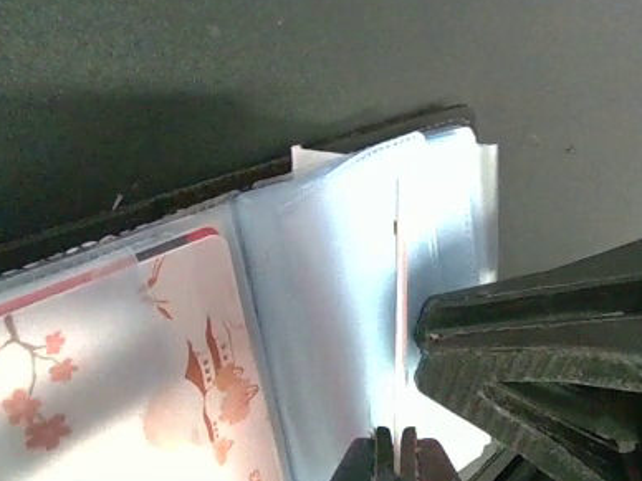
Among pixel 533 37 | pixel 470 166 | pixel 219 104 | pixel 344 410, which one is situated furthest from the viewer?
pixel 533 37

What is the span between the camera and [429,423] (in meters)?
0.170

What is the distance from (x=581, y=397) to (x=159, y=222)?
0.116 metres

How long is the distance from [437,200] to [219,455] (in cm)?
7.8

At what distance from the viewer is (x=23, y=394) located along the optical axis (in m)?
0.097

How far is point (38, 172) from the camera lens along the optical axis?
104 millimetres

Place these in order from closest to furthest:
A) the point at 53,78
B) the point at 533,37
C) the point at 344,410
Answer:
the point at 53,78 < the point at 344,410 < the point at 533,37

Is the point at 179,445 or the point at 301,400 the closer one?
the point at 179,445

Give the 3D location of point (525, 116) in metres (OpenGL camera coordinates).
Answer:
(0.067, 0.040, -0.207)

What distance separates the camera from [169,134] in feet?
0.388

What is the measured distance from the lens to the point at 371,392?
0.153 metres

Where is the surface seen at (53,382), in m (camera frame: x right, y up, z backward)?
(-0.039, -0.021, -0.100)

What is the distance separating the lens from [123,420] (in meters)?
0.109

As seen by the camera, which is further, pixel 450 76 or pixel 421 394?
pixel 450 76

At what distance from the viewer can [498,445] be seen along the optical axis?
0.222m

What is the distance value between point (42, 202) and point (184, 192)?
2.5 cm

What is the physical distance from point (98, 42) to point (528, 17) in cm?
14.4

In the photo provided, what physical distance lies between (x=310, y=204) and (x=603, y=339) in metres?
0.068

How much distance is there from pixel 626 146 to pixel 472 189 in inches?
5.67

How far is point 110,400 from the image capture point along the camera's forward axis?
107mm

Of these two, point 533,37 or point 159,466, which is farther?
point 533,37

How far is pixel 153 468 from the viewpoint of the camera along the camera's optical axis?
0.113 meters

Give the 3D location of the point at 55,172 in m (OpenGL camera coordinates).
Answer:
(-0.041, 0.010, -0.105)
